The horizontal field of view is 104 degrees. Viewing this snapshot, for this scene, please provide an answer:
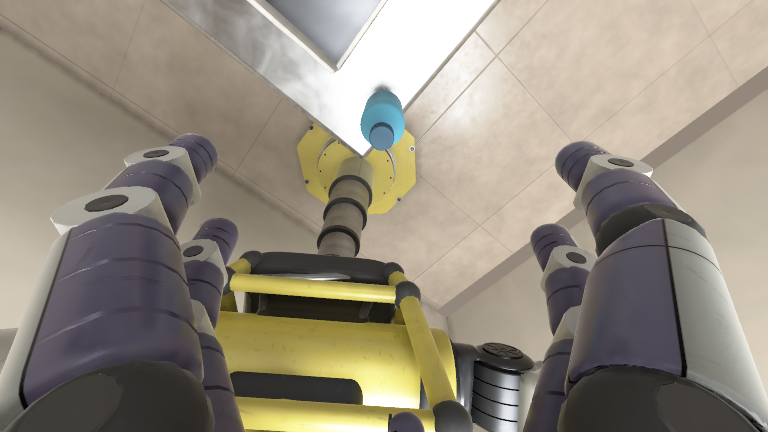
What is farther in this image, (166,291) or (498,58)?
(498,58)

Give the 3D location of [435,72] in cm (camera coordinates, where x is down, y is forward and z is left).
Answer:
(-25.6, 53.8, -9.2)

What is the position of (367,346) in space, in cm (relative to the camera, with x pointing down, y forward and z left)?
(21.2, 49.0, 2.7)

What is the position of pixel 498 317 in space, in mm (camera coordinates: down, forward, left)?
(584, 1737, -659)

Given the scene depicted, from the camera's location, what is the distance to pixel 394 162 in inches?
54.76

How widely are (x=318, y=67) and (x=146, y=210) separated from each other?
1.668 feet

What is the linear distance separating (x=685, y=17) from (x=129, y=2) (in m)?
2.199

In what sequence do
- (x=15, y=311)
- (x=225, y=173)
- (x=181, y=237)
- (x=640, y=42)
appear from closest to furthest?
(x=15, y=311) < (x=181, y=237) < (x=640, y=42) < (x=225, y=173)

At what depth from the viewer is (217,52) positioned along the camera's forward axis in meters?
1.279

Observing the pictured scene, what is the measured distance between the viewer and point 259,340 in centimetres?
48.1

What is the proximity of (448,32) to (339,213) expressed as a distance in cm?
59.0

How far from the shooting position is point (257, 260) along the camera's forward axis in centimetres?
61.3

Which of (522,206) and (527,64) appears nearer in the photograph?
(527,64)

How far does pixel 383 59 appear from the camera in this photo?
52.7cm

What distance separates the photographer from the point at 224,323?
1.654ft

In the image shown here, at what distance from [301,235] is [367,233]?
366mm

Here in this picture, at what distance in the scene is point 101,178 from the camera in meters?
1.093

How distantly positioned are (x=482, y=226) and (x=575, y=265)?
5.230ft

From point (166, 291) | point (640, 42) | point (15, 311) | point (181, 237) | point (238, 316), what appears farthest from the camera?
point (640, 42)

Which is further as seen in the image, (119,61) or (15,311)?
(119,61)

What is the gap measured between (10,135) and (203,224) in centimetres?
137.0

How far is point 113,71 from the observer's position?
4.338ft

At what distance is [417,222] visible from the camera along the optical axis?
1694 mm
